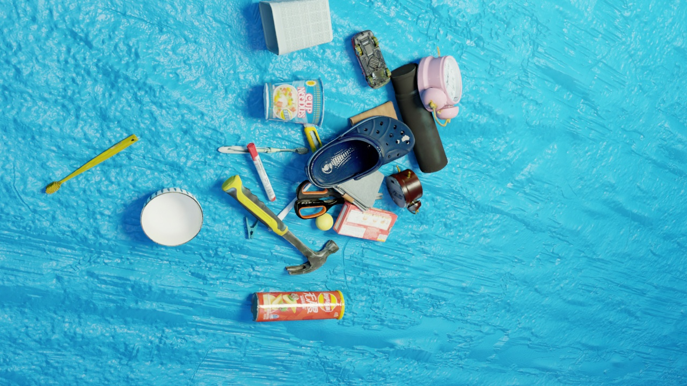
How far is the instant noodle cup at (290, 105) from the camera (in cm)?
96.7
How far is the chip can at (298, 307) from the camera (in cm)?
117.5
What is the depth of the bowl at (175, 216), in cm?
98.0
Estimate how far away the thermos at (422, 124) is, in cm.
109.4
